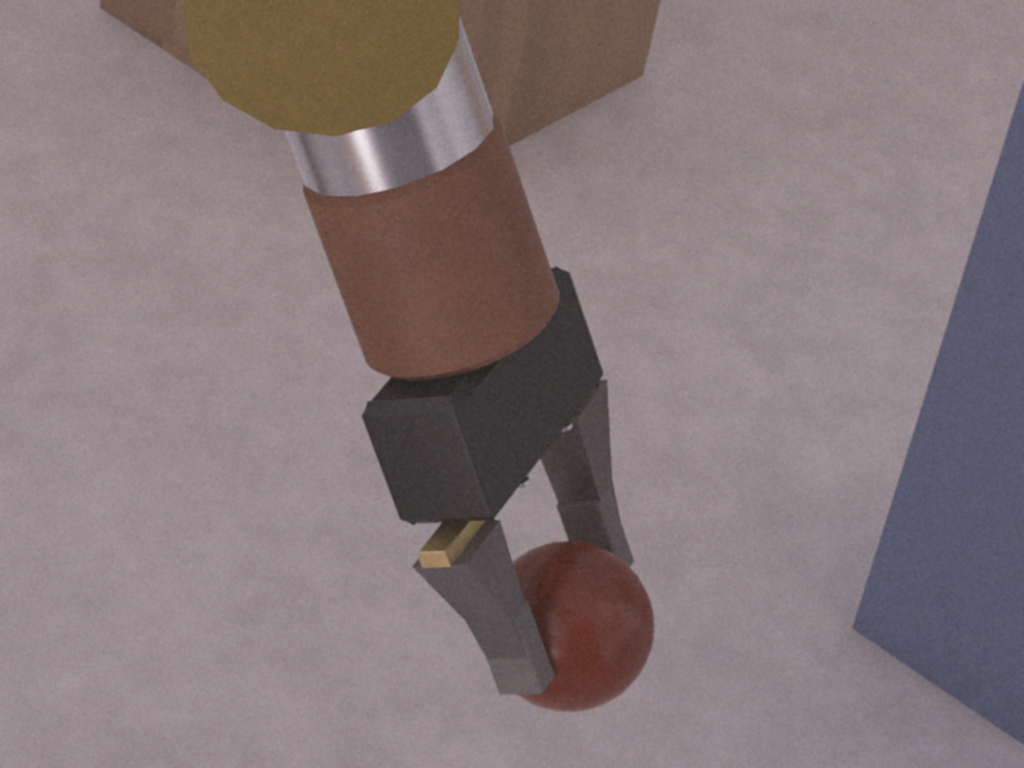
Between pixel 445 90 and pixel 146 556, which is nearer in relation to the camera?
pixel 445 90

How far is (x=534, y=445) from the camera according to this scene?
3.588 ft

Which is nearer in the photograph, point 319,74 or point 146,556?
point 319,74

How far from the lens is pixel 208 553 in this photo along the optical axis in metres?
3.095

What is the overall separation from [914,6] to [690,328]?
2.445ft

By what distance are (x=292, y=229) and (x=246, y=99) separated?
2.480m

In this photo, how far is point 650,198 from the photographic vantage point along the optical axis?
364.7 cm

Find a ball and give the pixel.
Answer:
(586, 622)

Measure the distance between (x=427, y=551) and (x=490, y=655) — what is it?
2.15 inches

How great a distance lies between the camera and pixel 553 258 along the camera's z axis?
139.11 inches

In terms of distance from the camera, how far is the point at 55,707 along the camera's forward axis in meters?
2.912

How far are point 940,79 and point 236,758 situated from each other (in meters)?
1.420

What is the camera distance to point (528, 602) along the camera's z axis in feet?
3.671

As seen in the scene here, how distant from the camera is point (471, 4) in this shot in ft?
11.339

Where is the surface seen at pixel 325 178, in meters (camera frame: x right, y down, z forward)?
(-0.057, -0.062, 1.048)

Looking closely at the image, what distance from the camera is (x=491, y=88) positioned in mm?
3576

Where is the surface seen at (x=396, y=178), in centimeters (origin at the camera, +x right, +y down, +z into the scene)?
(-3.5, -6.2, 103.8)
